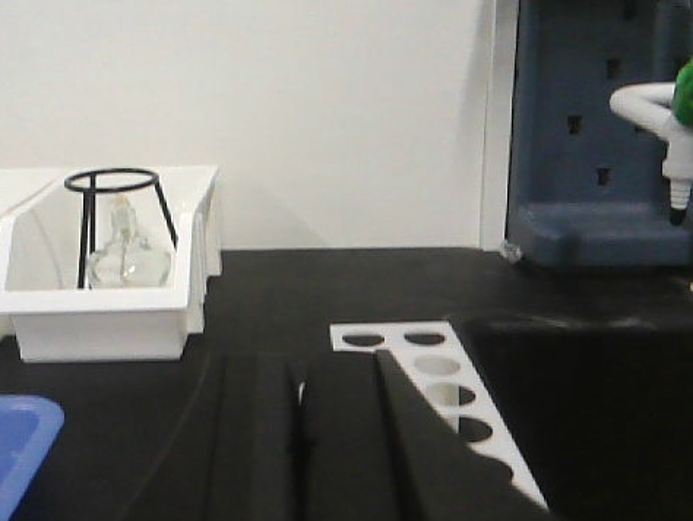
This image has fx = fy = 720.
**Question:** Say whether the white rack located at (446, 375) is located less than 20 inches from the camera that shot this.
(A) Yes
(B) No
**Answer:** A

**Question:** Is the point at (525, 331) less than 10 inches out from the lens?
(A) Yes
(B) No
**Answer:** B

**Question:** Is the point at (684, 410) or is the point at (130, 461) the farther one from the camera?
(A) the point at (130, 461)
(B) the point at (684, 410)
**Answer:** B

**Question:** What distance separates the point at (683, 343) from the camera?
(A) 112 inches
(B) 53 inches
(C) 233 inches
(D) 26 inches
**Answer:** D

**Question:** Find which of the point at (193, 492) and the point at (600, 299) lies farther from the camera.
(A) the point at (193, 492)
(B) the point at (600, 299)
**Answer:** B

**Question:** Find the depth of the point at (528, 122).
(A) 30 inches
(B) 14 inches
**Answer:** A

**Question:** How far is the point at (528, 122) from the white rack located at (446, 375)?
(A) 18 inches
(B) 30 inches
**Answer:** A

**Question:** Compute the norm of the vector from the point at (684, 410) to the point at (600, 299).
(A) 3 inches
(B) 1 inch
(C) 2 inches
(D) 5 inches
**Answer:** D

